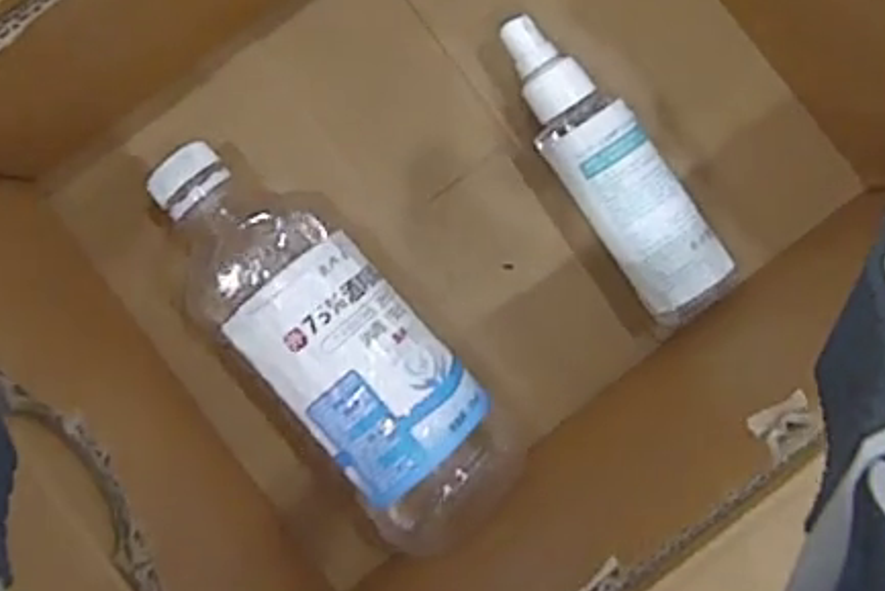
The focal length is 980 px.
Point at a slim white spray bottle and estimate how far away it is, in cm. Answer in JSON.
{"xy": [624, 170], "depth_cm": 38.9}
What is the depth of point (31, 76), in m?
0.32
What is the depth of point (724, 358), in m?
0.36
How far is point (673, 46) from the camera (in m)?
0.43
